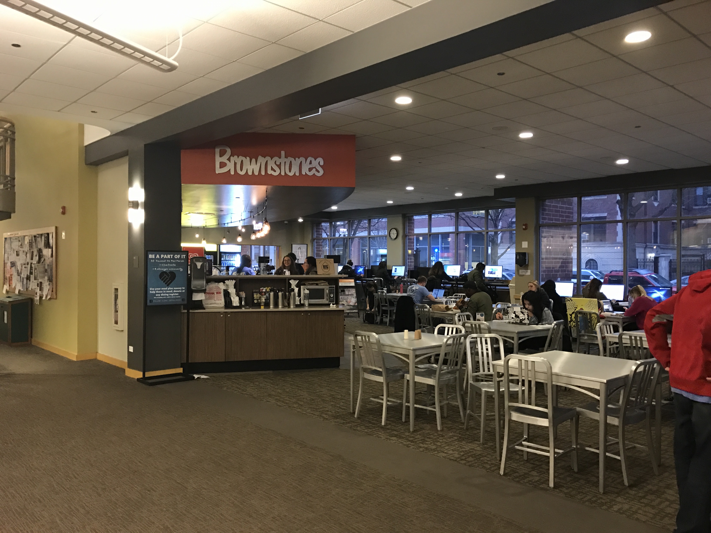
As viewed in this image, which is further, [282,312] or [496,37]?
[282,312]

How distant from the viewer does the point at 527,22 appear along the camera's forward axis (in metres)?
3.36

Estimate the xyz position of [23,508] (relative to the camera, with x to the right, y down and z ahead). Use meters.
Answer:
(-2.00, 1.45, 3.38)

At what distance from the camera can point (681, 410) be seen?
2846 millimetres

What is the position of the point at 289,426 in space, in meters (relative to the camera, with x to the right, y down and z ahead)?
(-0.59, 1.44, 5.08)

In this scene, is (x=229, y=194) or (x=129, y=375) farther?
(x=229, y=194)

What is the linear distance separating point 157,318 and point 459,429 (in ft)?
13.0

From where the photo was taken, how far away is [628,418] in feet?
12.6

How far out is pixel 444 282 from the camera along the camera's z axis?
14523 millimetres

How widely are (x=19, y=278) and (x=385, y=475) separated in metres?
8.83

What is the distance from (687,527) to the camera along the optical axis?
276cm

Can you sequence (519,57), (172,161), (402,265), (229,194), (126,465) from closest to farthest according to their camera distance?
(126,465) → (519,57) → (172,161) → (229,194) → (402,265)

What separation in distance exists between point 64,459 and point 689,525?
4.09m

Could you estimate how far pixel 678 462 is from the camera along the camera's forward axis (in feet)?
9.41

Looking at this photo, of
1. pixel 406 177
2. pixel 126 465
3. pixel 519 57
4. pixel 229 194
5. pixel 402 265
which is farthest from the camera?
pixel 402 265

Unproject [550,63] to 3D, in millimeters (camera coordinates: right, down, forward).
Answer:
(1744, -1812, 5020)

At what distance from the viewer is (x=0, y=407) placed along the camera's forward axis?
18.8 feet

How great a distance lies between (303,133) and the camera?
7809 millimetres

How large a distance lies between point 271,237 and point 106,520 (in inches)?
693

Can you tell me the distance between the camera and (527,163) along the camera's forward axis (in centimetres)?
997

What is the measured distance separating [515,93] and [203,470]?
4689 millimetres

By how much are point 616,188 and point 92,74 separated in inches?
390

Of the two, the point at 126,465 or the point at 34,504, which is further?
the point at 126,465
